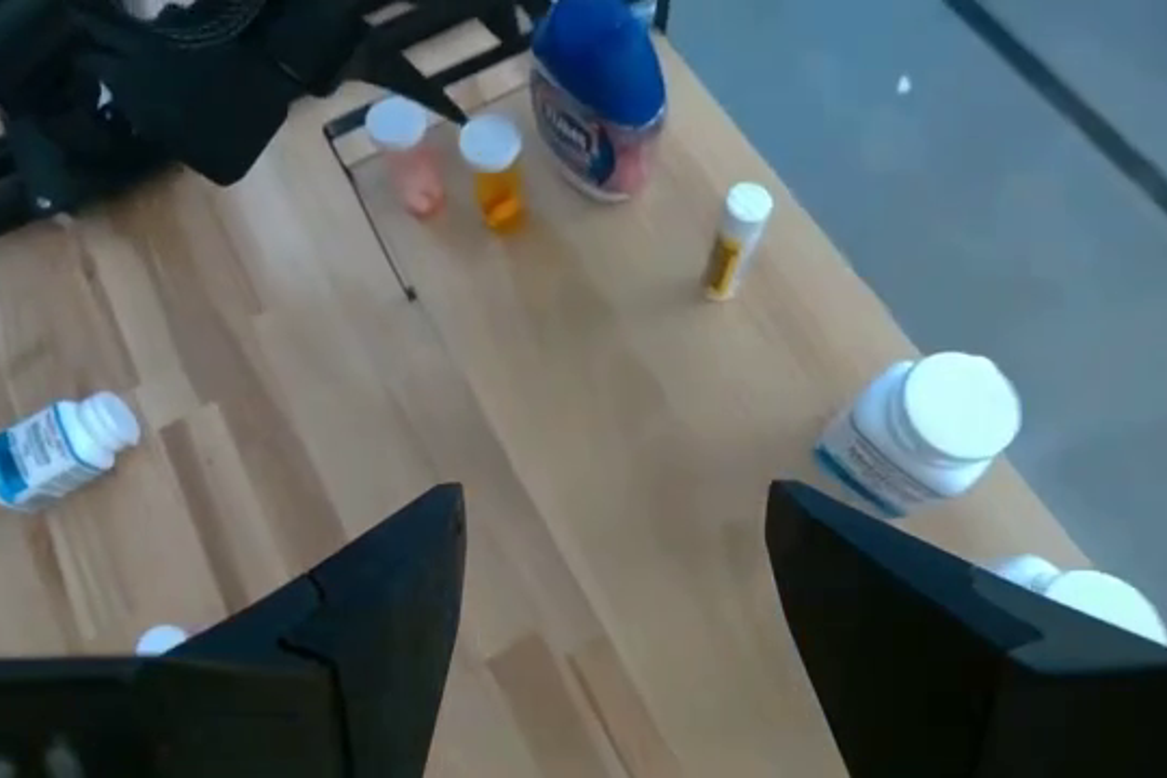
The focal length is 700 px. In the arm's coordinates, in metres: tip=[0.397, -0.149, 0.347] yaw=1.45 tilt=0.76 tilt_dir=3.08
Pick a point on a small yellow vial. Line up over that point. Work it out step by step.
Small yellow vial: pixel (491, 139)
Going straight down, the gripper lands at: (612, 618)
Error right in the image: about -0.049 m
Error up in the image: about 0.200 m
Image right, in the arm's axes = (cos(yaw), sin(yaw)) = (cos(1.45), sin(1.45)) = (0.121, 0.993)
Image up, in the arm's axes = (-sin(yaw), cos(yaw)) = (-0.993, 0.121)
Move = error right * image right + error up * image up = -0.049 * (0.121, 0.993) + 0.200 * (-0.993, 0.121) = (-0.205, -0.024) m
Goal = tip + move = (0.397, -0.149) + (-0.205, -0.024) = (0.192, -0.173) m
Distance to move = sqrt((-0.205)^2 + (-0.024)^2) = 0.206 m
Lined up before the move (within 0.02 m)? 0.206 >= 0.02, so no
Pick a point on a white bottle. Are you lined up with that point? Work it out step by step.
White bottle: pixel (908, 446)
Going straight down, the gripper lands at: (612, 618)
Error right in the image: about 0.104 m
Error up in the image: about 0.051 m
Image right, in the arm's axes = (cos(yaw), sin(yaw)) = (cos(1.45), sin(1.45)) = (0.121, 0.993)
Image up, in the arm's axes = (-sin(yaw), cos(yaw)) = (-0.993, 0.121)
Move = error right * image right + error up * image up = 0.104 * (0.121, 0.993) + 0.051 * (-0.993, 0.121) = (-0.038, 0.109) m
Goal = tip + move = (0.397, -0.149) + (-0.038, 0.109) = (0.359, -0.040) m
Distance to move = sqrt((-0.038)^2 + 0.109^2) = 0.115 m
Lined up (within 0.02 m)? 0.115 >= 0.02, so no
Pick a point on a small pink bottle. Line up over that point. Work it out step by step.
Small pink bottle: pixel (396, 119)
Going straight down, the gripper lands at: (612, 618)
Error right in the image: about -0.093 m
Error up in the image: about 0.209 m
Image right, in the arm's axes = (cos(yaw), sin(yaw)) = (cos(1.45), sin(1.45)) = (0.121, 0.993)
Image up, in the arm's axes = (-sin(yaw), cos(yaw)) = (-0.993, 0.121)
Move = error right * image right + error up * image up = -0.093 * (0.121, 0.993) + 0.209 * (-0.993, 0.121) = (-0.219, -0.067) m
Goal = tip + move = (0.397, -0.149) + (-0.219, -0.067) = (0.178, -0.216) m
Distance to move = sqrt((-0.219)^2 + (-0.067)^2) = 0.229 m
Lined up before the move (within 0.02 m)? 0.229 >= 0.02, so no
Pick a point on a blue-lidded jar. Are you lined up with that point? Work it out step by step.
Blue-lidded jar: pixel (597, 68)
Going straight down, the gripper lands at: (612, 618)
Error right in the image: about -0.002 m
Error up in the image: about 0.209 m
Image right, in the arm's axes = (cos(yaw), sin(yaw)) = (cos(1.45), sin(1.45)) = (0.121, 0.993)
Image up, in the arm's axes = (-sin(yaw), cos(yaw)) = (-0.993, 0.121)
Move = error right * image right + error up * image up = -0.002 * (0.121, 0.993) + 0.209 * (-0.993, 0.121) = (-0.208, 0.023) m
Goal = tip + move = (0.397, -0.149) + (-0.208, 0.023) = (0.189, -0.126) m
Distance to move = sqrt((-0.208)^2 + 0.023^2) = 0.209 m
Lined up (within 0.02 m)? 0.209 >= 0.02, so no
